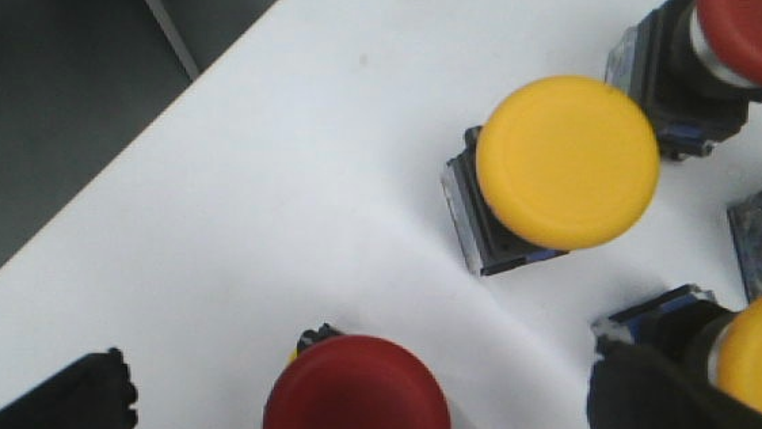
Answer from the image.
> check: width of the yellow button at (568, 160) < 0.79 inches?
no
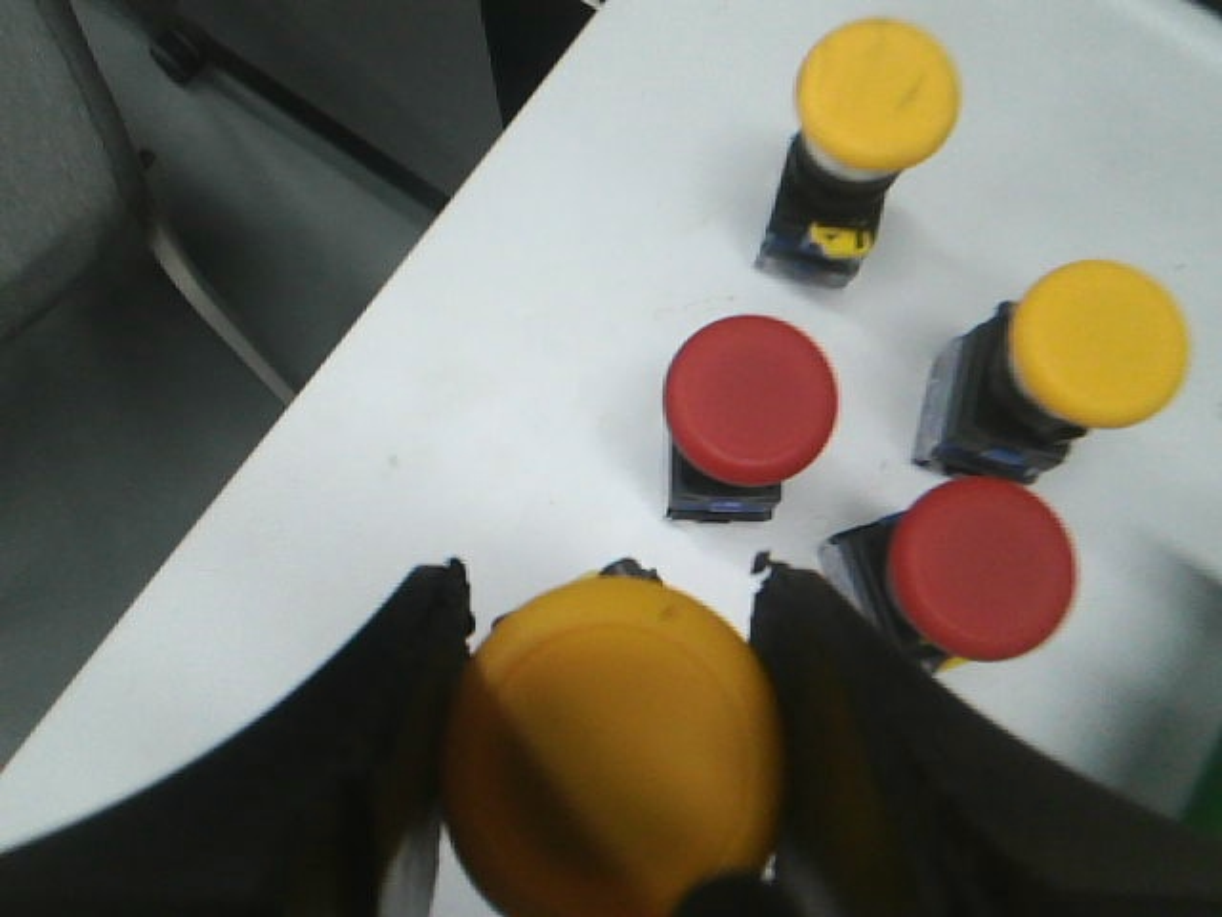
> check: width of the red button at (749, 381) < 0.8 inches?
no
